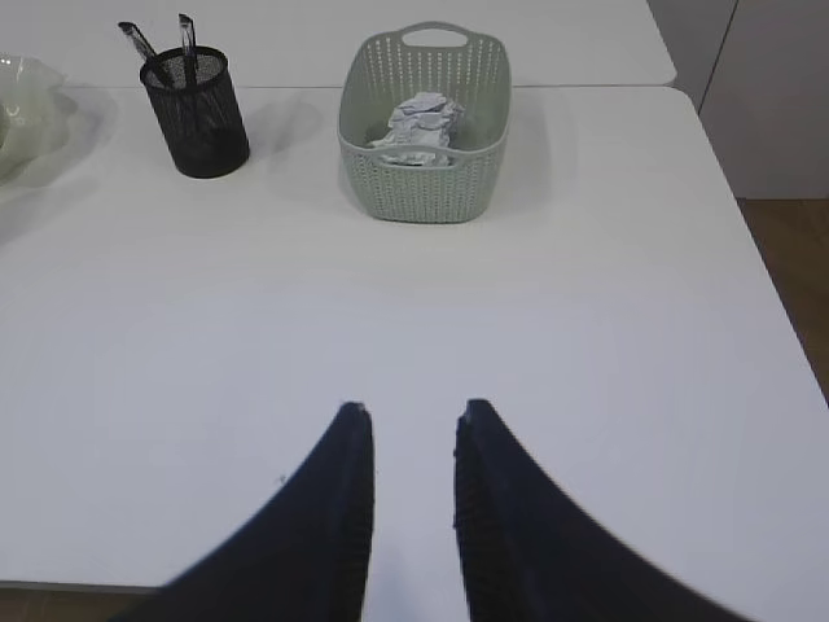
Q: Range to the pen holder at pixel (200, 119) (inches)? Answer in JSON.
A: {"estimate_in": 24.1}
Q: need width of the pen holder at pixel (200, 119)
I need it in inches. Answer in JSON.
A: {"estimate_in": 3.0}
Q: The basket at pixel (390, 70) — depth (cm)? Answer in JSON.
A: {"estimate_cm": 69.0}
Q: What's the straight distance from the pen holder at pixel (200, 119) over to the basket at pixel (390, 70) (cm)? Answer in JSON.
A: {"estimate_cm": 20.9}
